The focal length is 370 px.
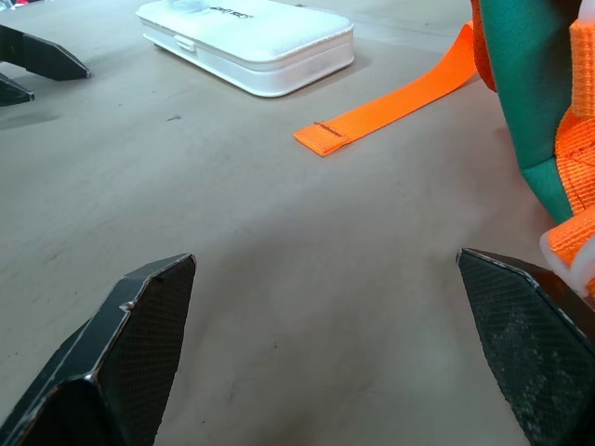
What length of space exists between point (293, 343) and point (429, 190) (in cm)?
8.0

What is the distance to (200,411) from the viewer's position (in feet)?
0.302

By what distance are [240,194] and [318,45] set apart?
0.362ft

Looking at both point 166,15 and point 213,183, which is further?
point 166,15

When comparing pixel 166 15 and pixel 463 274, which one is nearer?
pixel 463 274

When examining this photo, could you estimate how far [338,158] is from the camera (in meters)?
0.166

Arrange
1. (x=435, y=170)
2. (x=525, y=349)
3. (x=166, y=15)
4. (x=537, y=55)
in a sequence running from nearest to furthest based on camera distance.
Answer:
(x=525, y=349) → (x=537, y=55) → (x=435, y=170) → (x=166, y=15)

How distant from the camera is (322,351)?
0.102 meters

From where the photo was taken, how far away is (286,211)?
0.145 m

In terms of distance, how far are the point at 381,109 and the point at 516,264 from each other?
0.133m

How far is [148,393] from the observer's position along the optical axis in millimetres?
69

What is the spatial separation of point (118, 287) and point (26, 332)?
2.81 inches

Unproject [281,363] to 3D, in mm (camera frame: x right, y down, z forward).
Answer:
(-3, 39, 100)

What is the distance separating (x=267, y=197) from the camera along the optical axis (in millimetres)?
154

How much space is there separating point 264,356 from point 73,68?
28.8cm

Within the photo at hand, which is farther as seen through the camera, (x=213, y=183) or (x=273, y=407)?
(x=213, y=183)

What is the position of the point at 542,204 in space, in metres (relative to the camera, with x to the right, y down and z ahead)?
(0.081, -0.006, 0.117)

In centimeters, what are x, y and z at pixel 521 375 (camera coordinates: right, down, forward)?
(4.5, 3.0, 7.1)

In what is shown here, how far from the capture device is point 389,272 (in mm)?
117

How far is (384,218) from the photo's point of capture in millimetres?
134

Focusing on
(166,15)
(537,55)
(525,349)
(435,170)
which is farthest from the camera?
(166,15)

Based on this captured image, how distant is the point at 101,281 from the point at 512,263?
0.416 ft

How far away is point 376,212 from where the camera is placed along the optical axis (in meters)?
0.137
